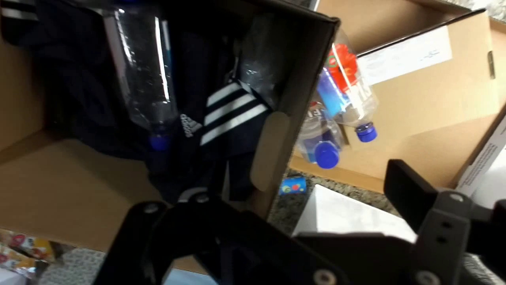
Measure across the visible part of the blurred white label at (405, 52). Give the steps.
Real span ≈ 5.0 cm
Edge pixels: (401, 41), (412, 71)
Span in the image = √((412 − 401)² + (71 − 41)²) = 32 px
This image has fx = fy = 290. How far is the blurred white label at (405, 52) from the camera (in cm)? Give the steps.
Depth = focal length × real span / span in the image = 290 × 5.0 / 32 = 45.3 cm
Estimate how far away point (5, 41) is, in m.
0.390
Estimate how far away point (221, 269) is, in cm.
10.0
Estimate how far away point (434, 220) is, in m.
0.096
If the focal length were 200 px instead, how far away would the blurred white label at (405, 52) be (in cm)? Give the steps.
Depth = focal length × real span / span in the image = 200 × 5.0 / 32 = 31.2 cm
